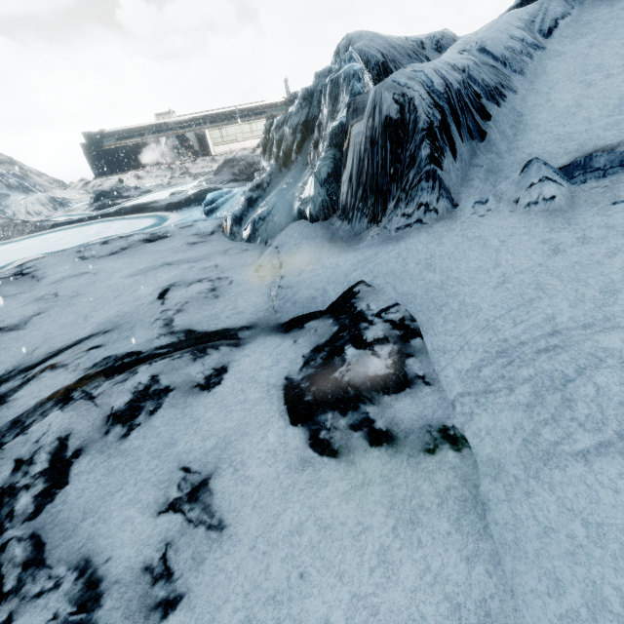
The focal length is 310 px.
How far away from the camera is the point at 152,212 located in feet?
58.4

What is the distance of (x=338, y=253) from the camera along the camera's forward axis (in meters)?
6.54

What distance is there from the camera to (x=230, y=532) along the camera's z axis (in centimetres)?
250

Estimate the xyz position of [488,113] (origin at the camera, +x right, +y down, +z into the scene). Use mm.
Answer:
(3306, -3706, 5828)

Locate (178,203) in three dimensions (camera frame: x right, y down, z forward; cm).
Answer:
(-744, -608, 1744)

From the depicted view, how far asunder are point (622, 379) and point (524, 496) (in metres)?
1.24

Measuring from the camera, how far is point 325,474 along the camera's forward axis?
9.07 feet

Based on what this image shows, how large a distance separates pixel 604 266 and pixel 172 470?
481 centimetres

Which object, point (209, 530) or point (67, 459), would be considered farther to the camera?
point (67, 459)

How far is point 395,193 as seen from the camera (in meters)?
5.88

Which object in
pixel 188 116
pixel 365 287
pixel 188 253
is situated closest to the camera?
pixel 365 287

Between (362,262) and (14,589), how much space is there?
526 centimetres

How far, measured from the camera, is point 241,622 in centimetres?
208

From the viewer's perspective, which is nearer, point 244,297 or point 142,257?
point 244,297

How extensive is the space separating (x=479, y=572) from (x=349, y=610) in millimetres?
886

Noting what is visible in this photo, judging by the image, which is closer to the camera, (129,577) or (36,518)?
(129,577)

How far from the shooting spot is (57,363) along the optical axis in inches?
198

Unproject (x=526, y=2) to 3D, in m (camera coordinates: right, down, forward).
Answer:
(9.98, -14.43, 14.55)

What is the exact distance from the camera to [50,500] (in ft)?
9.18

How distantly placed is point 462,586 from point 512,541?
1.49 feet

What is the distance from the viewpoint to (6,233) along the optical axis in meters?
17.8

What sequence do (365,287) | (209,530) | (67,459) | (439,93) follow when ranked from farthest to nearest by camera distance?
(439,93) → (365,287) → (67,459) → (209,530)

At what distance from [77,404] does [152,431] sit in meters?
1.14
